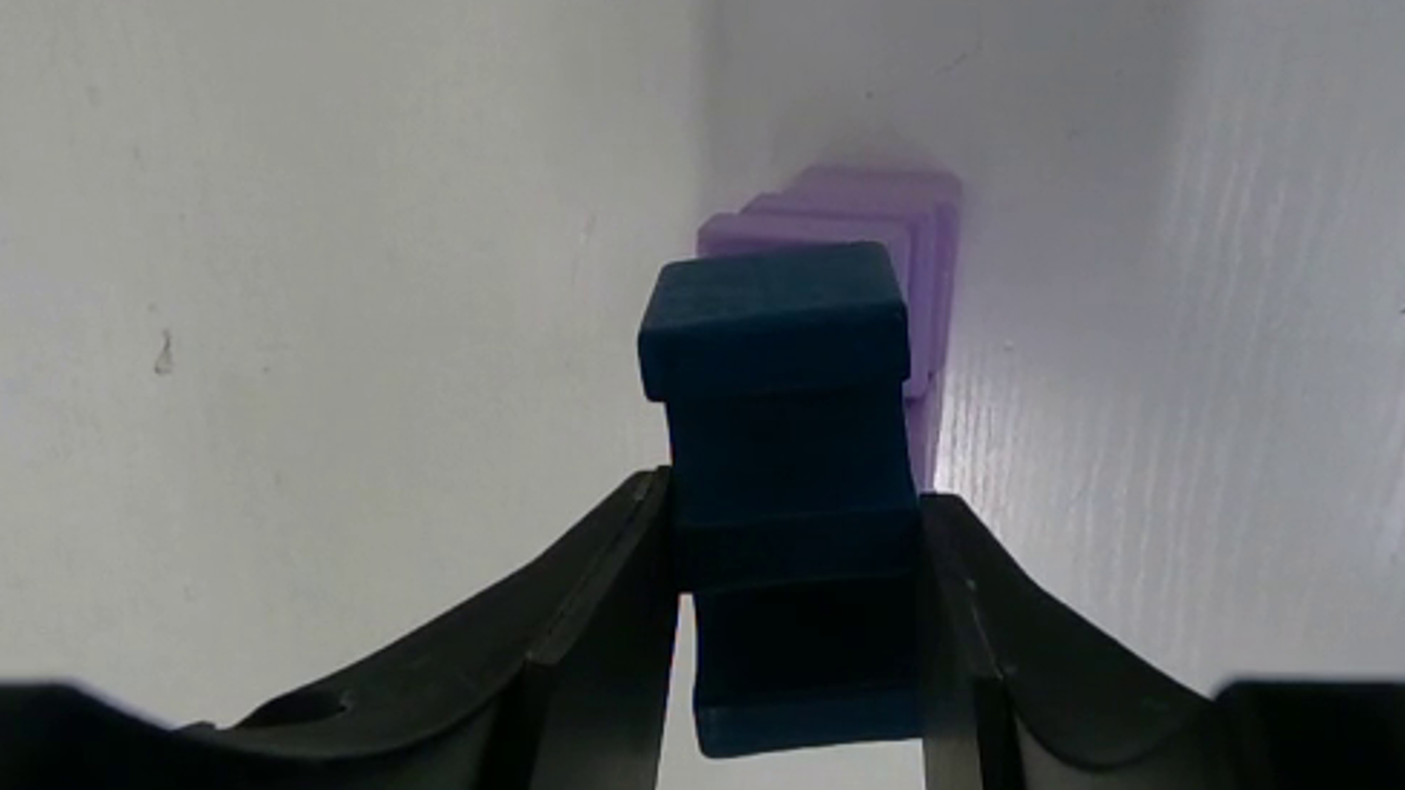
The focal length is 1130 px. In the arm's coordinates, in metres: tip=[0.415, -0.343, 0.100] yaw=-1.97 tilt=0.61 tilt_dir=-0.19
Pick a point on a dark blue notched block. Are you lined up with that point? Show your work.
Dark blue notched block: pixel (794, 317)
Spot straight below the gripper: (796, 510)
Error right in the image ≈ 0.003 m
Error up in the image ≈ 0.029 m
Image right, in the arm's axes = (cos(yaw), sin(yaw)) = (cos(-1.97), sin(-1.97)) = (-0.389, -0.921)
Image up, in the arm's axes = (-sin(yaw), cos(yaw)) = (0.921, -0.389)
Move = error right × image right + error up × image up = 0.003 × (-0.389, -0.921) + 0.029 × (0.921, -0.389) = (0.026, -0.014) m
Goal = tip + move = (0.415, -0.343) + (0.026, -0.014) = (0.441, -0.357) m
Length of the move = √(0.026² + (-0.014)²) = 0.030 m
Lined up (within 0.02 m)? 0.030 ≥ 0.02, so no
